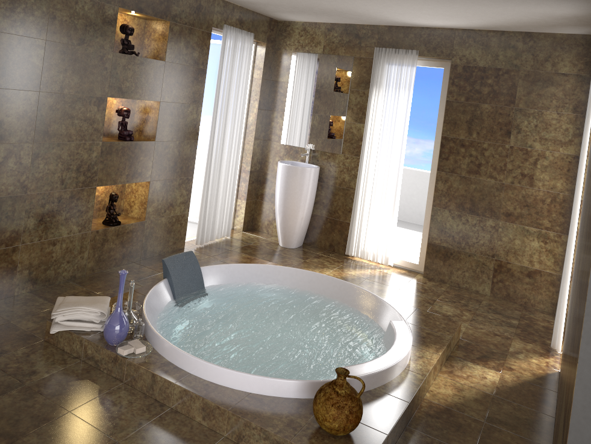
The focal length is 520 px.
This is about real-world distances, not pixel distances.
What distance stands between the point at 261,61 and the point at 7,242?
10.7 ft

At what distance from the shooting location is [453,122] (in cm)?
505

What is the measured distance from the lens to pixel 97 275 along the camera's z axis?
436 cm

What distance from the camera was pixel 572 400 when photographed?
1355 mm

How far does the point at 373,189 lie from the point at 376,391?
9.27 ft

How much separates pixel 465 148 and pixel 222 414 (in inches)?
136

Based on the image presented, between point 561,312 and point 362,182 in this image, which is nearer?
point 561,312

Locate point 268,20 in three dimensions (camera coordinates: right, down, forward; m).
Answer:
(-0.31, -2.26, 5.62)

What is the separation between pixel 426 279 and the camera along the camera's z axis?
5.41 metres

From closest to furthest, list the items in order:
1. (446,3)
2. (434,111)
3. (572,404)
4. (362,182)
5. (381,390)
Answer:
(572,404)
(381,390)
(446,3)
(362,182)
(434,111)

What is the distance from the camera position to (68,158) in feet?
12.7

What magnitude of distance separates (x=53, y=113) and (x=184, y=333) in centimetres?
178

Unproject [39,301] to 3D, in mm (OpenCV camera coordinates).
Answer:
(-1755, 528, 3778)

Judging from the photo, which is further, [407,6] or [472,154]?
[472,154]

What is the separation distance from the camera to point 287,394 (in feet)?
9.34

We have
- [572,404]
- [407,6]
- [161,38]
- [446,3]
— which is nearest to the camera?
[572,404]

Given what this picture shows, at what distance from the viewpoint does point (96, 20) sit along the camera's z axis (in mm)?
3694

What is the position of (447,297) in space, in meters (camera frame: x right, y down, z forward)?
(1.37, 0.66, 4.97)

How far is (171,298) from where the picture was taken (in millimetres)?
3881

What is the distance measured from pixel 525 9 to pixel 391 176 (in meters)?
2.18

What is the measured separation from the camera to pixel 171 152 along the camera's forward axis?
15.8 ft

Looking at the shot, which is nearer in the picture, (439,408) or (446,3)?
(439,408)

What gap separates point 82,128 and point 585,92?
4239 mm
